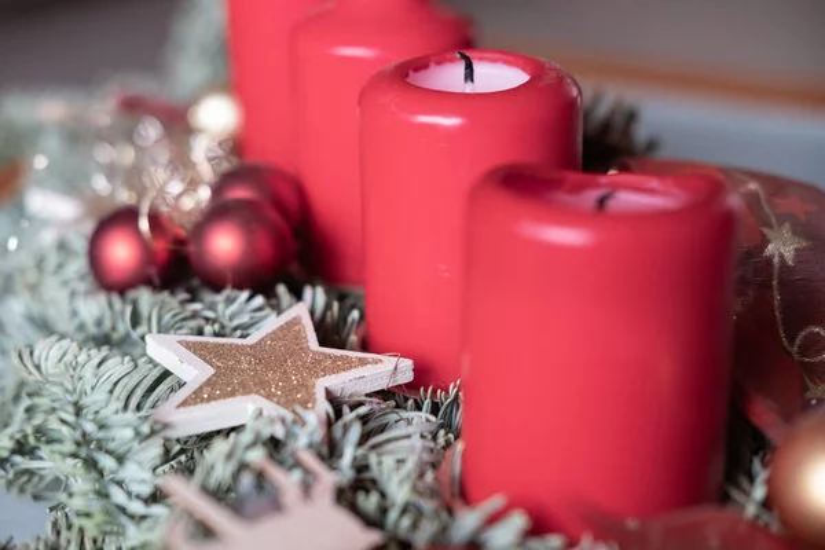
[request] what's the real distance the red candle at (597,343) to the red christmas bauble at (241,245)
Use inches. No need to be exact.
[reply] My estimate is 6 inches.
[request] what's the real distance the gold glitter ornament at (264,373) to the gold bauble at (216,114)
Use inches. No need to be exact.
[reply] My estimate is 8 inches.
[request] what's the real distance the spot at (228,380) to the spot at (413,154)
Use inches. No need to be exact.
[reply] My estimate is 3 inches.
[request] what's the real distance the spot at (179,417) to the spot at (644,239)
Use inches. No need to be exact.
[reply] My estimate is 5 inches.
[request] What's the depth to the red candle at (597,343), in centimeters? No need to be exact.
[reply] That's 32 centimeters.
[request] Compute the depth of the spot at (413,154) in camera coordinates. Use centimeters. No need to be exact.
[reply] It's 37 centimeters away.
